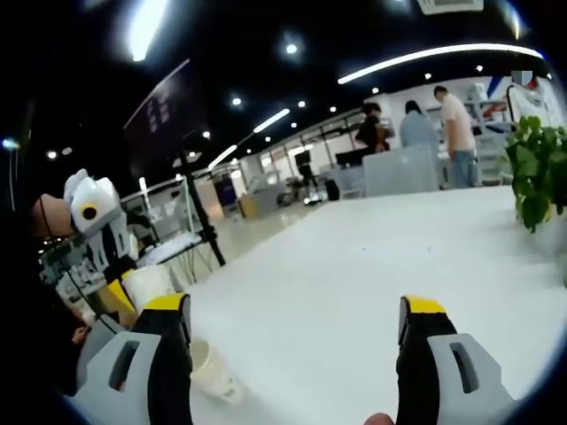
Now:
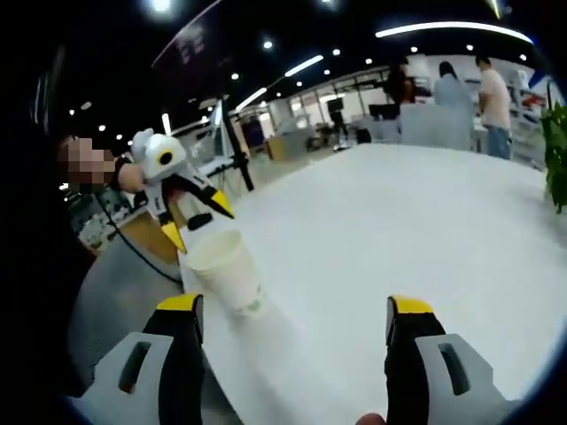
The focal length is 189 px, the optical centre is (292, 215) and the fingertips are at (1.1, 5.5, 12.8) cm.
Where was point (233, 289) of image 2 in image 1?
[209, 384]
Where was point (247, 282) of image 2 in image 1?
[221, 379]
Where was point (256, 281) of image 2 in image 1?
[228, 376]
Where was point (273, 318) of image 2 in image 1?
[251, 403]
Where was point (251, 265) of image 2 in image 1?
[223, 365]
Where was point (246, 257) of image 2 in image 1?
[217, 360]
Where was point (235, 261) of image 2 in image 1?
[205, 366]
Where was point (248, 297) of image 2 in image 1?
[223, 388]
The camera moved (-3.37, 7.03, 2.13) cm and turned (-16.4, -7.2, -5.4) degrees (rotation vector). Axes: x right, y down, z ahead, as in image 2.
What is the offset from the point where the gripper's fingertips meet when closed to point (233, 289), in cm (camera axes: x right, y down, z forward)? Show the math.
Match in image 1: (209, 384)
Lens distortion: too large to triangulate
Depth ≈ 18.7 cm
Right of the camera ≈ -6.5 cm
Down from the camera ≈ 8.1 cm
From the fingertips = (right, down, depth) - fingertips = (-6.5, 8.1, 18.7) - (1.1, 5.5, 12.8) = (-7.6, 2.6, 5.9) cm
Between the fingers? no
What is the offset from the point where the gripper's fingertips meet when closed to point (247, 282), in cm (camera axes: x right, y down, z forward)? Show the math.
Match in image 1: (221, 379)
Lens distortion: too large to triangulate
Depth ≈ 19.5 cm
Right of the camera ≈ -5.0 cm
Down from the camera ≈ 7.4 cm
From the fingertips = (right, down, depth) - fingertips = (-5.0, 7.4, 19.5) - (1.1, 5.5, 12.8) = (-6.1, 1.9, 6.7) cm
Between the fingers? no
